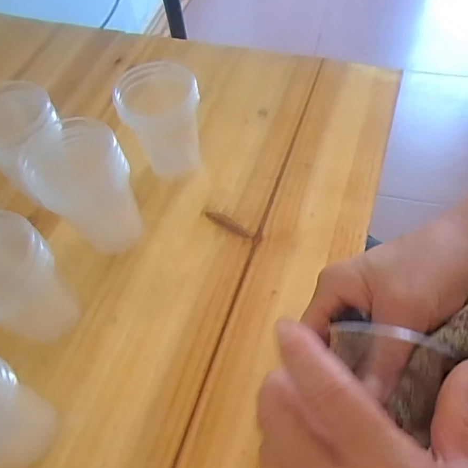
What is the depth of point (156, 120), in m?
0.330
